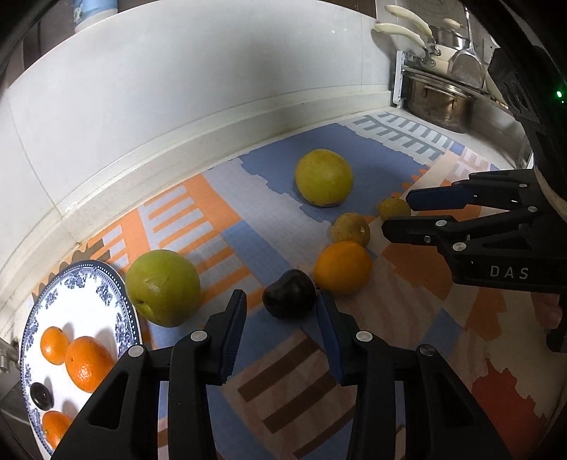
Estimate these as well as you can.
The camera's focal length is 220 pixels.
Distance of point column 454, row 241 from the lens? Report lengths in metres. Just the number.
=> 0.084
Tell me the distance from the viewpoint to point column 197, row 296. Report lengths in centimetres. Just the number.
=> 12.2
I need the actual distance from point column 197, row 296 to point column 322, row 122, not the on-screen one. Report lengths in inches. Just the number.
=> 13.1
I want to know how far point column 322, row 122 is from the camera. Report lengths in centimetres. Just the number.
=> 32.7
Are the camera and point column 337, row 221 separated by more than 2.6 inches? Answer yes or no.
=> Yes
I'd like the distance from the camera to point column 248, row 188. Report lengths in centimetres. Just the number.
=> 21.8
